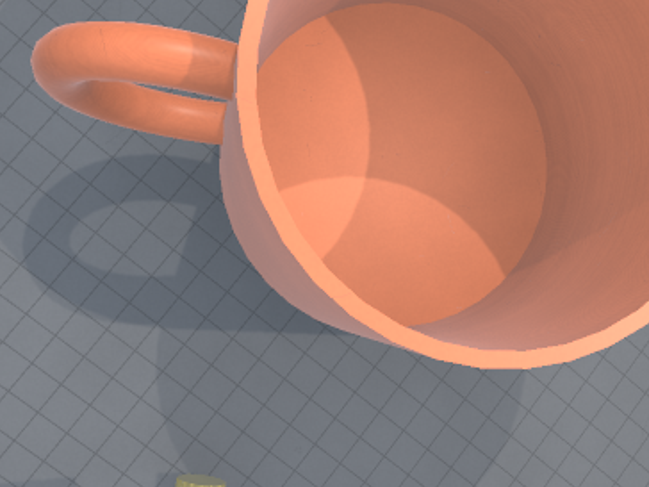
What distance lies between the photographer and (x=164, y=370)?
217 mm

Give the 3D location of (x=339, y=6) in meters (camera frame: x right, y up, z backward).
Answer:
(0.004, 0.061, -0.221)

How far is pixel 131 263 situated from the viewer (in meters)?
0.217

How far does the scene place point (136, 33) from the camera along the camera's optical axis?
0.144m

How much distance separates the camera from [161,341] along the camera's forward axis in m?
0.217

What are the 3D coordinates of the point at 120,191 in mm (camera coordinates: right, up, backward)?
(-51, 13, -218)

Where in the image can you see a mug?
(459, 106)

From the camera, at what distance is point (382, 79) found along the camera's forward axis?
0.225 metres

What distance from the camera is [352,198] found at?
0.730ft

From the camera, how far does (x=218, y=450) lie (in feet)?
0.716

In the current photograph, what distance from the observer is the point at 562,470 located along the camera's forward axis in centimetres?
23.2
